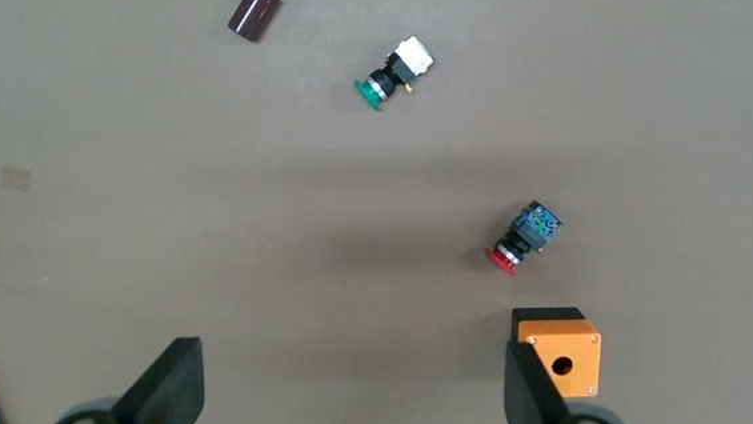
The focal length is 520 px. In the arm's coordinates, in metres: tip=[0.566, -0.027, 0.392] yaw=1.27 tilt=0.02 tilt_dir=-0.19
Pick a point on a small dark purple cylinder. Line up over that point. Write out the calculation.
Small dark purple cylinder: at (260, 3)
Going straight down, the gripper lands at: (378, 170)
Error right in the image ≈ -0.112 m
Error up in the image ≈ 0.171 m
Image right, in the arm's axes = (cos(yaw), sin(yaw)) = (cos(1.27), sin(1.27)) = (0.296, 0.955)
Image up, in the arm's axes = (-sin(yaw), cos(yaw)) = (-0.955, 0.296)
Move = error right × image right + error up × image up = -0.112 × (0.296, 0.955) + 0.171 × (-0.955, 0.296) = (-0.196, -0.056) m
New position = tip + move = (0.566, -0.027) + (-0.196, -0.056) = (0.370, -0.083) m
Distance to move = √((-0.196)² + (-0.056)²) = 0.204 m
Lined up before moving (within 0.02 m)? 0.204 ≥ 0.02, so no
